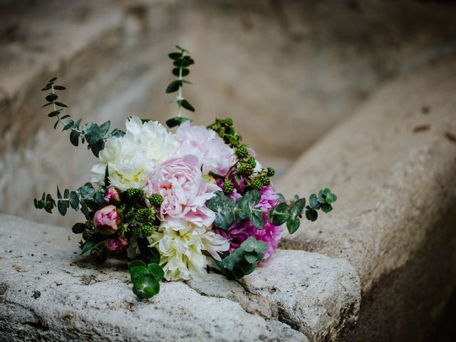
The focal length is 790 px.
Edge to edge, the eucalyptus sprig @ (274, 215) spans 1.9 in.
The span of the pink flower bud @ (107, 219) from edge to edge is 1.5 in.
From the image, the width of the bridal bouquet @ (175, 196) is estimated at 14.0 in.
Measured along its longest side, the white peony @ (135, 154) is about 4.7 in.
